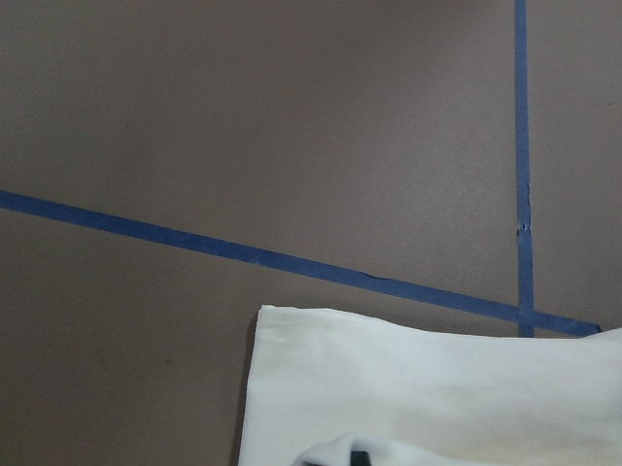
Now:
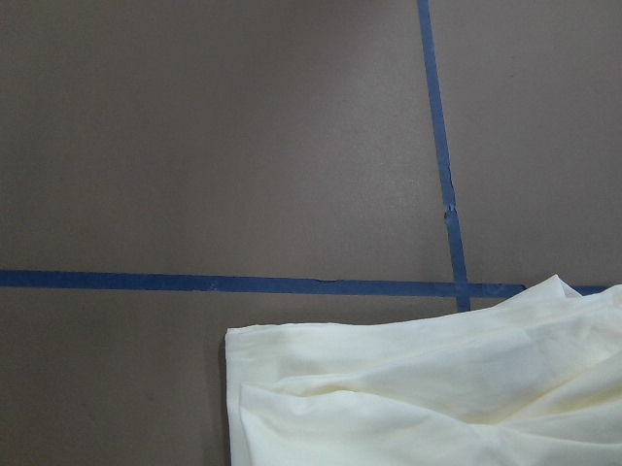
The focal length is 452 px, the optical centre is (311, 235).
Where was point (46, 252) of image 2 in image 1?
[96, 194]
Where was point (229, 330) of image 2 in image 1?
[264, 306]
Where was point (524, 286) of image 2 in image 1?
[599, 328]
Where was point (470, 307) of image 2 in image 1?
[534, 337]
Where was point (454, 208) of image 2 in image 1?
[528, 227]
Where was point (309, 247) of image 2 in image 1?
[363, 238]
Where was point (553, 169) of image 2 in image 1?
out of view
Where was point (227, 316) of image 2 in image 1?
[265, 291]
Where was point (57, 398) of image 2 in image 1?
[74, 340]
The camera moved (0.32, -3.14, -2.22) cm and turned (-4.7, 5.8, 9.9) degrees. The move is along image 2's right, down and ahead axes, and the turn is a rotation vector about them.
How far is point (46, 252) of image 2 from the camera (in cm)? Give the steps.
Same point in image 1: (96, 194)
Lens distortion: small
With the camera's turn undone = (96, 194) rotated by (4.7, -5.8, -9.9) degrees = (28, 197)
Disparity in y = 197 − 252 = -55 px
Pixels from centre = 197 − 235 = -38 px
Depth = (focal length × move down − pixels from centre × move ahead) ÷ disparity = (452 × (-3.14) − (-38) × (-2.22)) ÷ (-55) = (-1419.28 − 84.36) ÷ (-55) = -1503.64 ÷ (-55) = 27.3 cm
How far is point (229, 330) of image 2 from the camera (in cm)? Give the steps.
Same point in image 1: (264, 306)
Lens distortion: small
With the camera's turn undone = (264, 306) rotated by (4.7, -5.8, -9.9) degrees = (228, 280)
Disparity in y = 280 − 330 = -50 px
Pixels from centre = 280 − 235 = 45 px
Depth = (focal length × move down − pixels from centre × move ahead) ÷ disparity = (452 × (-3.14) − 45 × (-2.22)) ÷ (-50) = (-1419.28 − (-99.9)) ÷ (-50) = -1319.38 ÷ (-50) = 26.4 cm
